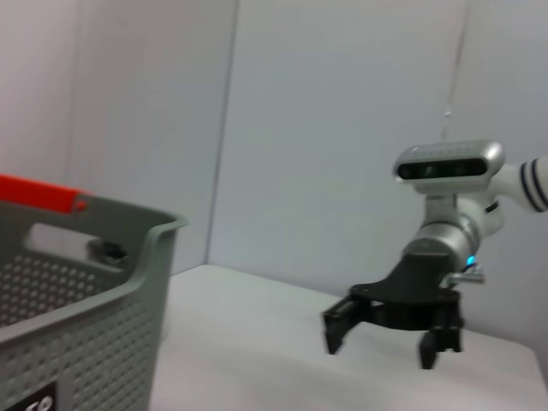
What distance separates the surface at (x=308, y=262) from the camera? Report lengths in centimetres. A rough figure will do.
Answer: roughly 95 centimeters
I'd like to know which is nearer the camera: the surface at (x=248, y=357) or the surface at (x=494, y=67).
Answer: the surface at (x=248, y=357)
Can you tell how far the surface at (x=297, y=345) is from the camera? Report lengths in centimetres. A rough figure will do.
Answer: roughly 69 centimeters
The surface at (x=87, y=32) and the surface at (x=163, y=193): which one is nearer to the camera?
Answer: the surface at (x=87, y=32)
what depth is the surface at (x=425, y=26) at
Report lengths in centimetres. A rough figure will do.
Answer: roughly 85 centimeters
Can you measure the surface at (x=248, y=357) to the surface at (x=87, y=32)? Report lengths in centimetres. A rough figure will do.
Answer: roughly 43 centimeters
